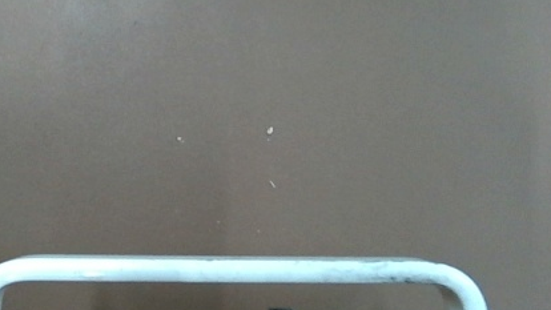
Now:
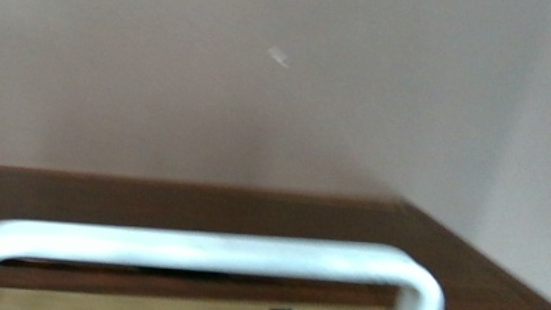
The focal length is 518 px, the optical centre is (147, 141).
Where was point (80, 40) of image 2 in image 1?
out of view
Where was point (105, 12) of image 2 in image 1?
[126, 302]
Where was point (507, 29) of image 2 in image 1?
[537, 275]
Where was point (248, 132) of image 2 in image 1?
out of view
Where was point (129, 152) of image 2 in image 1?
out of view
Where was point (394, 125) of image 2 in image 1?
out of view
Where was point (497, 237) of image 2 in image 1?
out of view
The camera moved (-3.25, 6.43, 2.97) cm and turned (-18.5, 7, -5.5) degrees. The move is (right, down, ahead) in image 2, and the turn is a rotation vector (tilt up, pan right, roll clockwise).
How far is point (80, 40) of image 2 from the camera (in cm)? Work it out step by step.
In image 1: out of view, so can't triangulate
Depth by eye: about 29.8 cm
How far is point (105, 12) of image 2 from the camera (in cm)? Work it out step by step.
In image 1: (126, 302)
Lens distortion: small
With the camera's turn undone = (126, 302) rotated by (18.5, -7, 5.5) degrees = (57, 125)
Parallax in y = 125 - 12 = 113 px
Pixels from centre = 125 - 141 = -16 px
Depth = (focal length * move down - pixels from centre * move ahead) / parallax = (518 * 6.43 - (-16) * 2.97) / 113 = (3330.74 - (-47.52)) / 113 = 3378.26 / 113 = 29.9 cm
